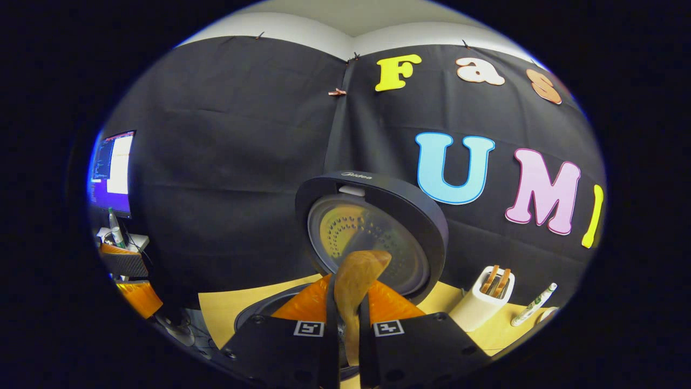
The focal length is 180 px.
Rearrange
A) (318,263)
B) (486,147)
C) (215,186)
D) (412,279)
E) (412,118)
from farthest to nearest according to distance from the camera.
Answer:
(215,186) > (412,118) > (486,147) > (318,263) > (412,279)

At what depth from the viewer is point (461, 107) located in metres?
0.514

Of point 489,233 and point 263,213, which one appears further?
point 263,213

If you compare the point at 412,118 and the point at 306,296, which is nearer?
the point at 306,296

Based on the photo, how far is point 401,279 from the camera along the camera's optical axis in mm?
191

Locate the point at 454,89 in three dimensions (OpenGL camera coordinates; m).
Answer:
(0.481, 0.566, -0.511)

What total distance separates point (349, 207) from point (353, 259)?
102 millimetres

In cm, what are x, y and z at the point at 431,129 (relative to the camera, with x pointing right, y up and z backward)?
(36.3, 34.4, -63.2)

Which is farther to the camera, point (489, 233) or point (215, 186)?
point (215, 186)

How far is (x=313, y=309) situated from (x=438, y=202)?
682 mm

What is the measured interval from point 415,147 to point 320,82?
3.092 ft

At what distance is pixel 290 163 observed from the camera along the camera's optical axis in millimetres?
1055

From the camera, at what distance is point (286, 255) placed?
1.175 meters

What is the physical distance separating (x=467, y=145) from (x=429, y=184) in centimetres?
24.9

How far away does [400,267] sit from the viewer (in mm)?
186

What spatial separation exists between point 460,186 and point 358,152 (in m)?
0.565

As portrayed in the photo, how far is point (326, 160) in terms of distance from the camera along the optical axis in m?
1.085

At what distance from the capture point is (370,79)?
0.830m

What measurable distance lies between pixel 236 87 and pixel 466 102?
48.84 inches

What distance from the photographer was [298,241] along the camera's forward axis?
1221 millimetres

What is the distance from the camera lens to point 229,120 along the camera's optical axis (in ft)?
2.384

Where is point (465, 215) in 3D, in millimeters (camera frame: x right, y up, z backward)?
(452, -71, -555)

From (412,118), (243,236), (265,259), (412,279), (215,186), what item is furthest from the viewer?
(265,259)
